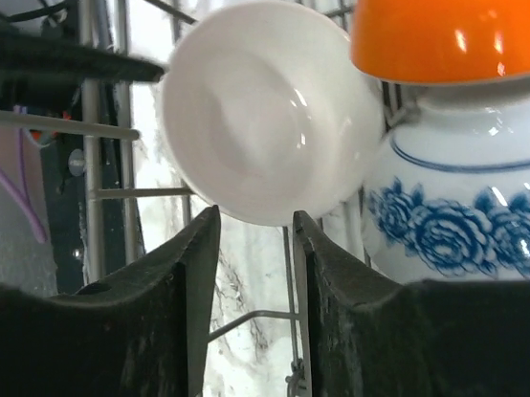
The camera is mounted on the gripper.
The horizontal offset in the image from the tool tip to the orange glossy bowl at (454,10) is 6.9 centimeters to the right.
The gripper's remaining advance to be level with the orange glossy bowl is 4.2 centimeters.
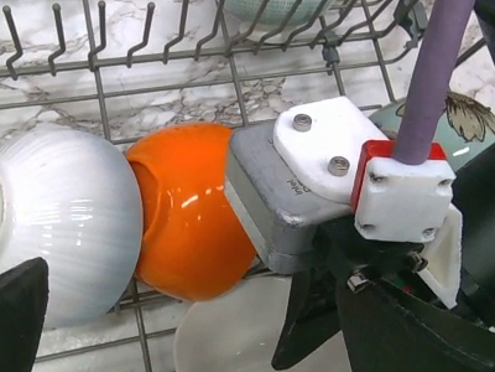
The horizontal offset in the image from the tool tip to the white ribbed bowl at (53,197) is 7.3 centimeters to the left.
The gripper's remaining advance to be level with the white ribbed bowl at (53,197) is 8.0 centimeters.
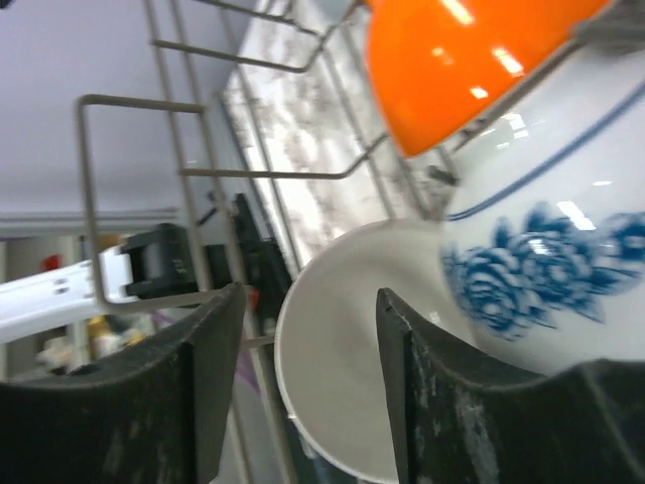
The horizontal offset in the image from the tool tip to the orange glossy bowl at (444,57) is 4.2 centimeters to the right.
The gripper's remaining advance to be level with the orange glossy bowl at (444,57) is 3.7 centimeters.
